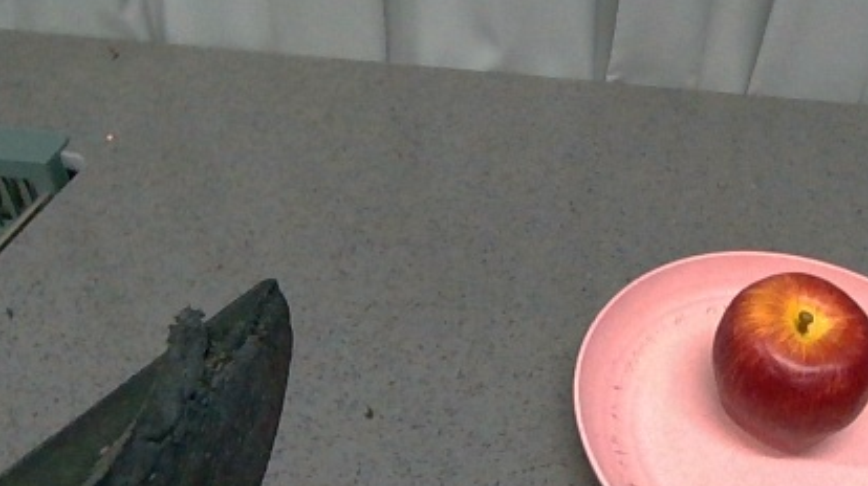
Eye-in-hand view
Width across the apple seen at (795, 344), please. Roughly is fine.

76 millimetres

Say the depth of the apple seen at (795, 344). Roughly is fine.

394 millimetres

